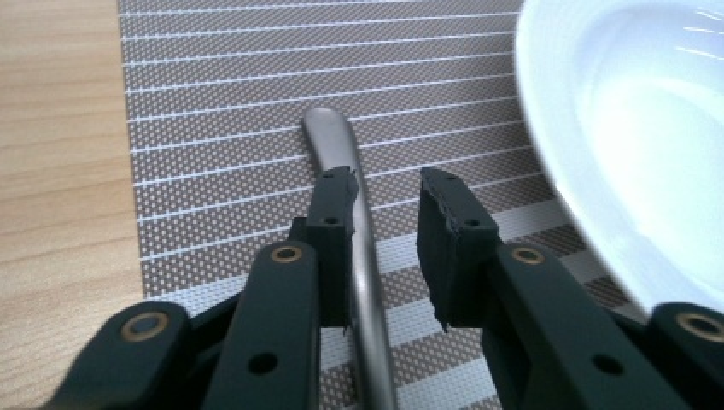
Q1. distance from camera to pixel (x=122, y=233)?
A. 24.7 cm B. 11.6 cm
A1. B

Q2. distance from camera to the slim metal utensil handle at (x=362, y=257)?
A. 6.3 cm B. 32.7 cm C. 10.9 cm D. 18.9 cm
A2. C

Q3. distance from camera to the striped placemat at (x=214, y=110)?
A. 30.1 cm B. 13.8 cm
A3. B

Q4. distance from camera to the white plate at (x=632, y=146)?
A. 16.1 cm B. 4.7 cm C. 8.7 cm
A4. A

